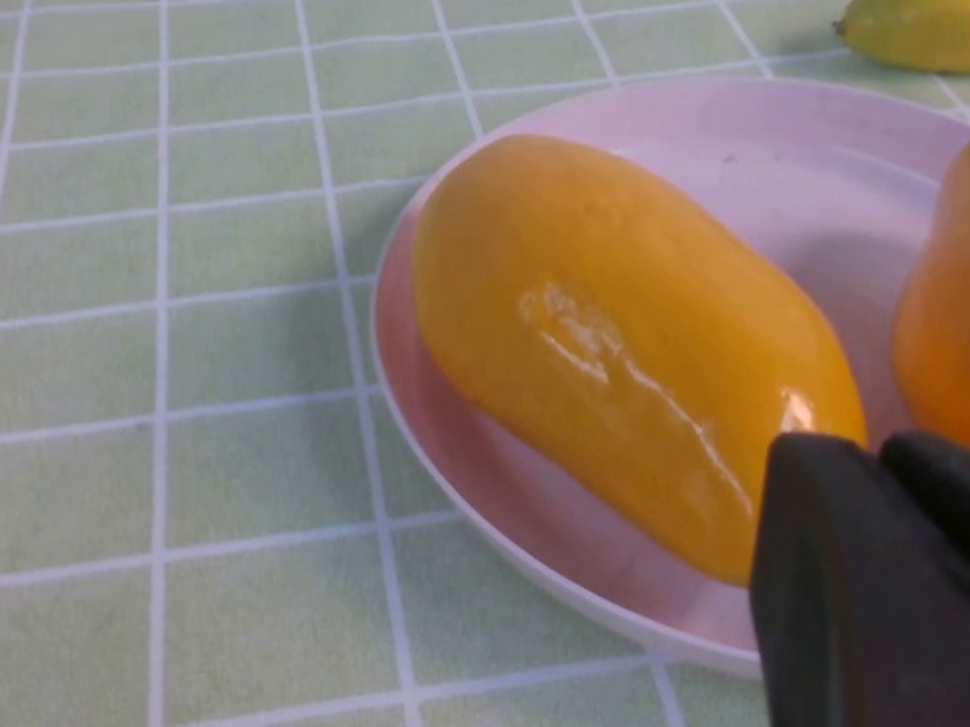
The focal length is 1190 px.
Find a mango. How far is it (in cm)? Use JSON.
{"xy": [590, 304], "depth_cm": 23.3}
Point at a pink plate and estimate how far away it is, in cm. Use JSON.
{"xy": [823, 174], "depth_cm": 33.7}
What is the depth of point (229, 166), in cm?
36.0
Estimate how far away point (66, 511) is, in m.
0.27
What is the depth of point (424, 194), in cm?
30.6
